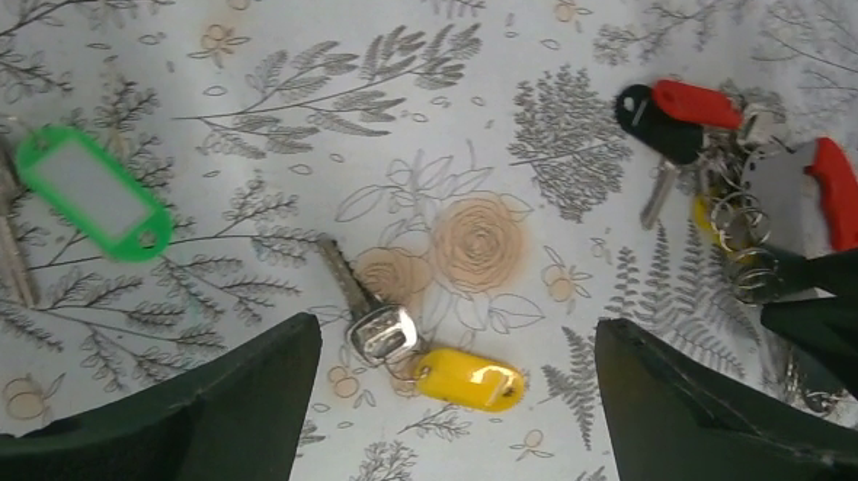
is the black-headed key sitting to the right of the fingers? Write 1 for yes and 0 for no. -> 1
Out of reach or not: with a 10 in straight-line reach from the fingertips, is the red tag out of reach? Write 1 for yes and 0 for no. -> 0
